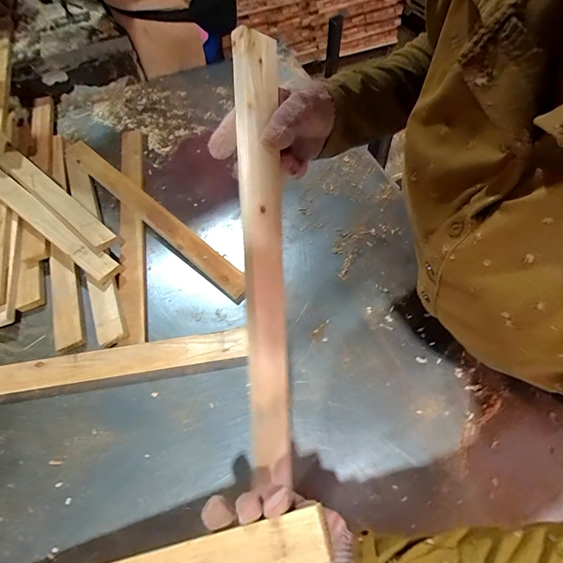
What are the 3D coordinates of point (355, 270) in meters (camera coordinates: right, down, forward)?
(0.120, -0.018, 0.545)

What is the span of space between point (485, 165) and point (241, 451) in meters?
0.402

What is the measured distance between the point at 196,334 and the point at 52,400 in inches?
8.61

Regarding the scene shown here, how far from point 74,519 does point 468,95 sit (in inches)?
22.38

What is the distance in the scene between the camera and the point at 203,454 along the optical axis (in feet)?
1.399

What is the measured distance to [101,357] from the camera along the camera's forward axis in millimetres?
472

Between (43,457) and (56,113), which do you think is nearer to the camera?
(43,457)

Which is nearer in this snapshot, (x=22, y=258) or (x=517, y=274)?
(x=517, y=274)

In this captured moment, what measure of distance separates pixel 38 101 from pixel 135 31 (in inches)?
11.37

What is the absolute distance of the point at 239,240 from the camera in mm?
630

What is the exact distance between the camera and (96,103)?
0.832 metres

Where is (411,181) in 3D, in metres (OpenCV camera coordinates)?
(0.100, -0.077, 0.257)

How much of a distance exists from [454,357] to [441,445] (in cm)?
11.7

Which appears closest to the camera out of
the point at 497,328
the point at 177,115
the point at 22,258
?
the point at 497,328

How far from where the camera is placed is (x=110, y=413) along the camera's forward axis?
45.6 centimetres

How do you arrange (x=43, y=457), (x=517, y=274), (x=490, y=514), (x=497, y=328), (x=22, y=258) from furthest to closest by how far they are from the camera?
(x=22, y=258), (x=43, y=457), (x=490, y=514), (x=497, y=328), (x=517, y=274)

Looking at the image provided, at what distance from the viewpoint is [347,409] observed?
1.447ft

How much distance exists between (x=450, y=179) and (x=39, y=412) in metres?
0.570

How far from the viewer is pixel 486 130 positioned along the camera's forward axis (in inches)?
8.05

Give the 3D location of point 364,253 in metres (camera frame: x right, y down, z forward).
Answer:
(0.139, -0.047, 0.560)

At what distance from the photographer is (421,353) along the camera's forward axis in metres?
0.470

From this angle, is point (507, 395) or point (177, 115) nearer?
point (507, 395)

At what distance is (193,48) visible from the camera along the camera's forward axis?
0.928m
